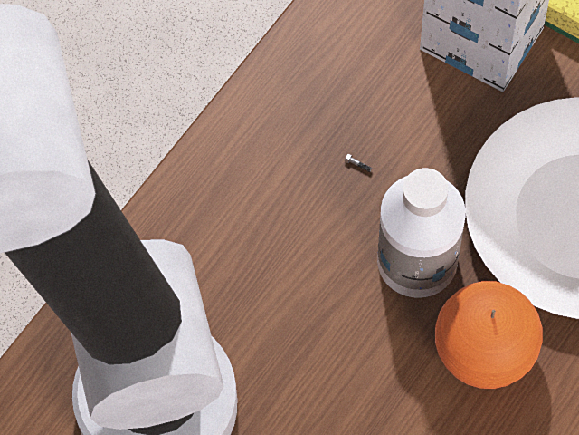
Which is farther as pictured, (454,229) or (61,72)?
(454,229)

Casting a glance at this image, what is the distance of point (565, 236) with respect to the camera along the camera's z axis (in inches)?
56.54

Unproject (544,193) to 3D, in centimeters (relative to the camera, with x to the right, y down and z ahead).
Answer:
(18.6, -1.8, 145.0)

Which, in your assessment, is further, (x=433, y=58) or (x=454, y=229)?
(x=433, y=58)

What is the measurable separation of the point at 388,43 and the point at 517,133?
12.8cm

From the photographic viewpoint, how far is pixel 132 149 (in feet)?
7.337

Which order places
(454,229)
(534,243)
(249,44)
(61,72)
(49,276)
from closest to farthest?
(61,72), (49,276), (454,229), (534,243), (249,44)

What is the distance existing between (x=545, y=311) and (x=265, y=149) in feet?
0.785

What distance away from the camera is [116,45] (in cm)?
229.2

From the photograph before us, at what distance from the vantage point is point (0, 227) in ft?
3.179

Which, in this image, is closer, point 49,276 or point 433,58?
point 49,276

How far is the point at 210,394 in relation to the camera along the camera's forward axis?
4.126 ft

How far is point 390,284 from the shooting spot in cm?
142.1

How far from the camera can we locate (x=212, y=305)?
1.422 meters

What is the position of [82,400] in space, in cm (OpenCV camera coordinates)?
(-14.1, 12.5, 135.6)

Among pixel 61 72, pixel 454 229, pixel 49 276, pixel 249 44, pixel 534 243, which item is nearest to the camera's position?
pixel 61 72

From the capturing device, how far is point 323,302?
55.97 inches

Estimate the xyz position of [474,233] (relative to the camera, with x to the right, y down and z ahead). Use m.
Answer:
(0.132, 0.011, 1.418)

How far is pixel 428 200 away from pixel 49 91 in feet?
1.386

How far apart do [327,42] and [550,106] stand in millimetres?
179

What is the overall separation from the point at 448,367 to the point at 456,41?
0.253 metres

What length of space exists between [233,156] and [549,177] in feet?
0.765

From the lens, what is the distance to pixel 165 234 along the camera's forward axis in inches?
56.90
